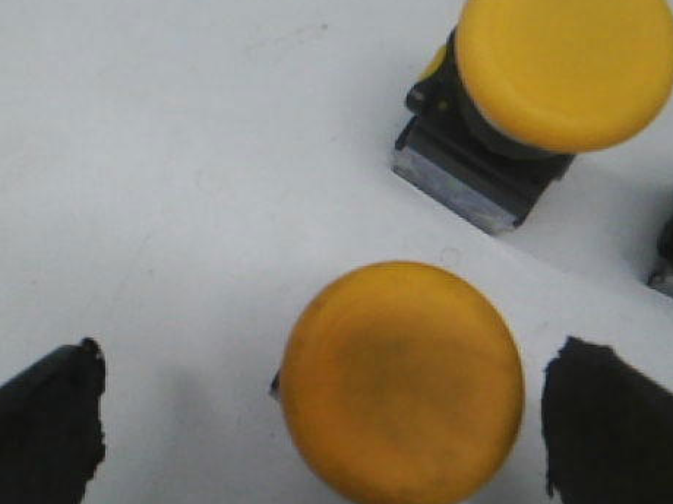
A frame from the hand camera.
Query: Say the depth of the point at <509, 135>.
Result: 128 millimetres
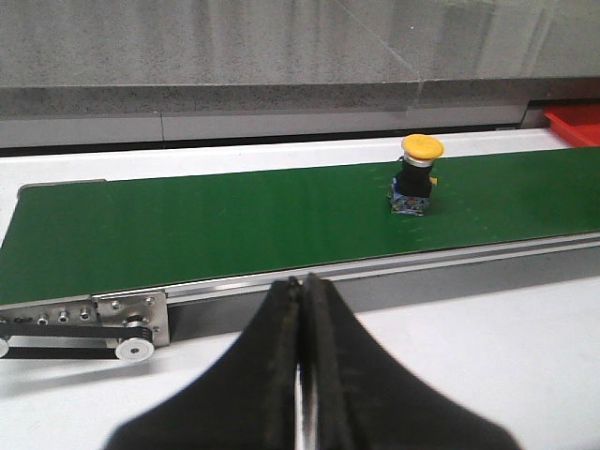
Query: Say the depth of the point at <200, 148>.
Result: 660 millimetres
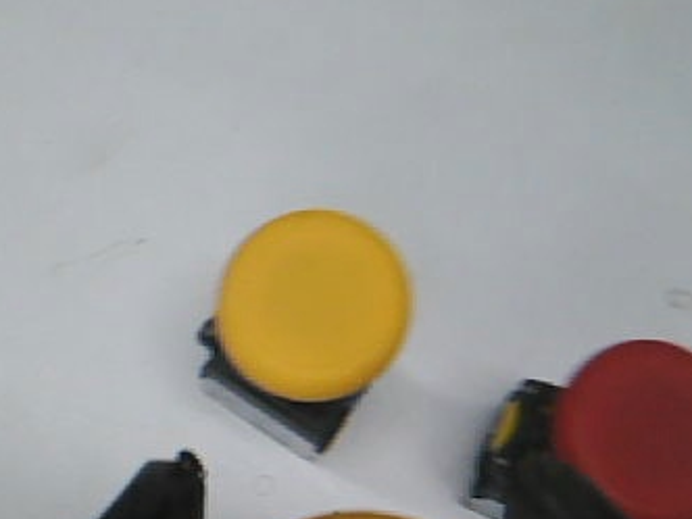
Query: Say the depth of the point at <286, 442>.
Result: 253 millimetres
